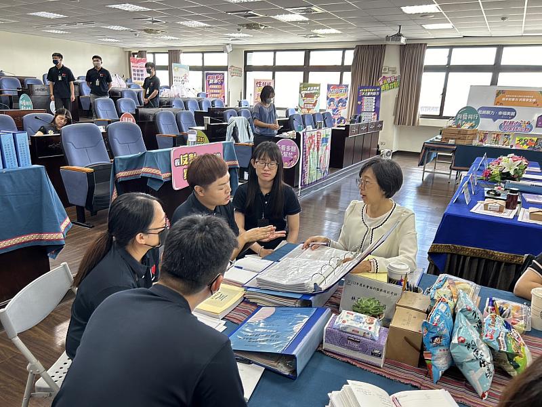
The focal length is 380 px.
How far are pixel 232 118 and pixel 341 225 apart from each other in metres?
2.50

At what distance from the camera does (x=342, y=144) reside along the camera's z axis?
24.0ft

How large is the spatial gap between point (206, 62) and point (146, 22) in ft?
17.2

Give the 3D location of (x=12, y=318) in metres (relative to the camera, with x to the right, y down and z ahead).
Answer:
(-0.87, 0.39, 1.26)

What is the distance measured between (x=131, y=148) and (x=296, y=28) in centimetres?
599

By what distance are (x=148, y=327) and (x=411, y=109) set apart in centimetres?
1056

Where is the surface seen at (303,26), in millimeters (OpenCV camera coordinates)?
(745, -4018, 8508)

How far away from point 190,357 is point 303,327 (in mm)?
445

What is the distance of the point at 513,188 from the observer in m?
3.03

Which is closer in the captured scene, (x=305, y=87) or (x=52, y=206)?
(x=52, y=206)

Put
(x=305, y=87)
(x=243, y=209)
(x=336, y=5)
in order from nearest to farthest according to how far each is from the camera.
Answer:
(x=243, y=209) → (x=336, y=5) → (x=305, y=87)

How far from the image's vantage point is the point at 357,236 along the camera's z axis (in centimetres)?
201

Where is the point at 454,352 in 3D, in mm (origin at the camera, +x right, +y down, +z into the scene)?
(493, 398, 1005)

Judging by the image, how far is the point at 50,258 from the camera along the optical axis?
10.6 feet

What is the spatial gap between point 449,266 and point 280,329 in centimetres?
197

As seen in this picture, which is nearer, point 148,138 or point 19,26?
point 148,138

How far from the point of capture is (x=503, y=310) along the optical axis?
53.7 inches

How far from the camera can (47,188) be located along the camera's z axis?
2602 millimetres

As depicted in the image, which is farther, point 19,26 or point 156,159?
point 19,26

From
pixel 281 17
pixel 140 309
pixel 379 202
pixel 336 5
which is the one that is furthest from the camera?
pixel 281 17

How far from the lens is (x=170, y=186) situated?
4.18 metres

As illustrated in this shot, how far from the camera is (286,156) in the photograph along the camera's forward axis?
215 inches

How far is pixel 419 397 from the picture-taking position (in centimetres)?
94
